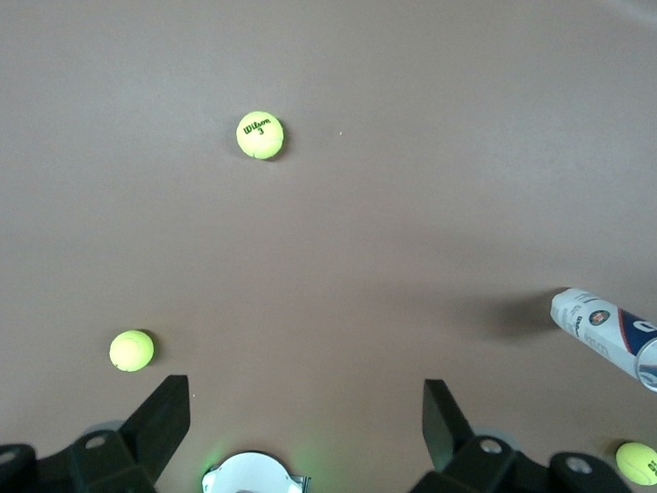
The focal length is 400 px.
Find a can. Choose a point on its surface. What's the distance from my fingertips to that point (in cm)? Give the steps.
Where the fingertips would meet: pixel (306, 401), depth ≈ 16.4 cm
Can: pixel (614, 333), depth ≈ 53.1 cm
Forward = object depth − fingertip depth = 53.1 − 16.4 = 36.7 cm
Right of the fingertips ≈ 39.1 cm
Down from the fingertips ≈ 4.9 cm
Straight-line distance = √(forward² + right² + down²) = √(36.7² + 39.1² + 4.9²) = 53.8 cm
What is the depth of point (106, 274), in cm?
67.6
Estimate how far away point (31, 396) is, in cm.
72.4
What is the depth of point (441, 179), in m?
0.641
